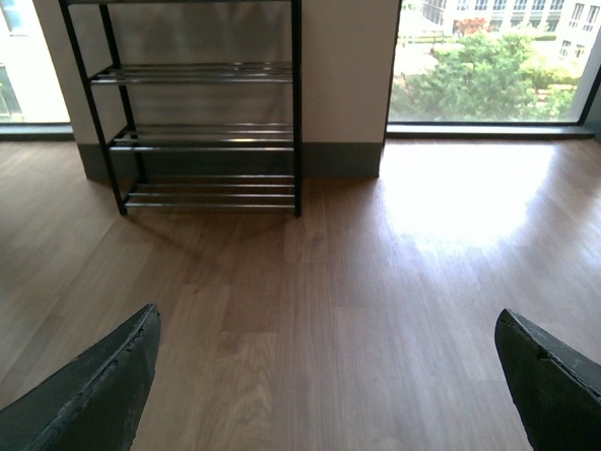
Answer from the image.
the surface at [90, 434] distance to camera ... 3 inches
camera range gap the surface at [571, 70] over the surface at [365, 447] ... 36 inches
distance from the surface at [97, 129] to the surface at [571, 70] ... 64 inches
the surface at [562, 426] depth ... 3 inches
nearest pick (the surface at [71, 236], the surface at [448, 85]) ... the surface at [71, 236]
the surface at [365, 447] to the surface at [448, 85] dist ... 53 inches
